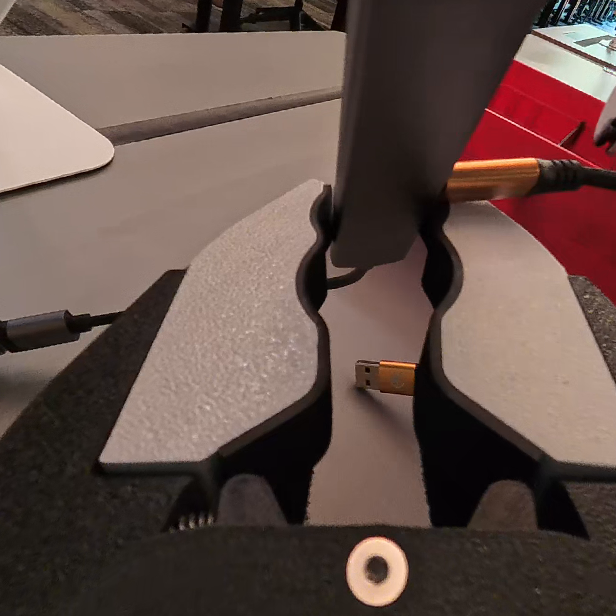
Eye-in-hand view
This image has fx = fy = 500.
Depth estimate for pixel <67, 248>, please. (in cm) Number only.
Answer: 26.8
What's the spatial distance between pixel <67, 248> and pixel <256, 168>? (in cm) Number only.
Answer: 14.7
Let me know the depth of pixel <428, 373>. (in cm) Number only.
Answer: 7.7
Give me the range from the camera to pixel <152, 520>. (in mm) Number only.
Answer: 65
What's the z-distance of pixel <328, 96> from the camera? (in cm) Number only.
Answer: 51.5
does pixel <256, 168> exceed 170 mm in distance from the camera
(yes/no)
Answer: Yes.
